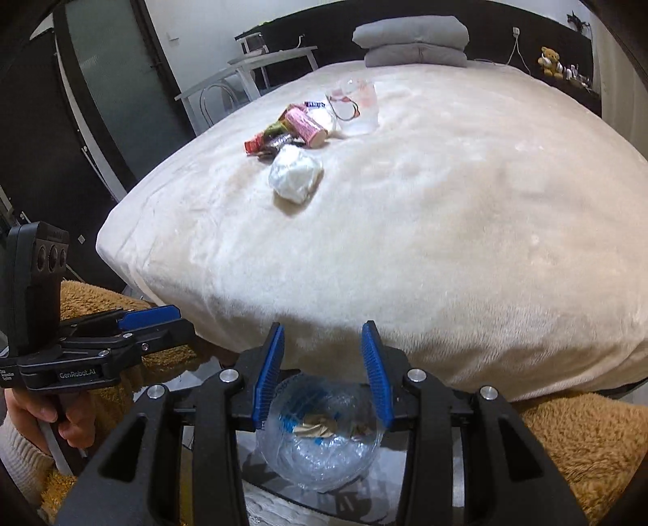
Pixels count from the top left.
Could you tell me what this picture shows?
A gripper's black and blue jaws are in front of a bed with a cream cover, where some wrappers, a crumpled white bag and a clear cup lie, while a hand holds another gripper at the left.
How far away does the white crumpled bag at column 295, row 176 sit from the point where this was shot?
229 millimetres
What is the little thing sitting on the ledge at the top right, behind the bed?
It's a small teddy bear.
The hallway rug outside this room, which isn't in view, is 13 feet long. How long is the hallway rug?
The hallway rug is 13 feet long.
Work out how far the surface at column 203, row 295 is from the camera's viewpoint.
249 millimetres
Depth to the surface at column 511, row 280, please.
143 millimetres
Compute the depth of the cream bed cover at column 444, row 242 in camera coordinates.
174 millimetres
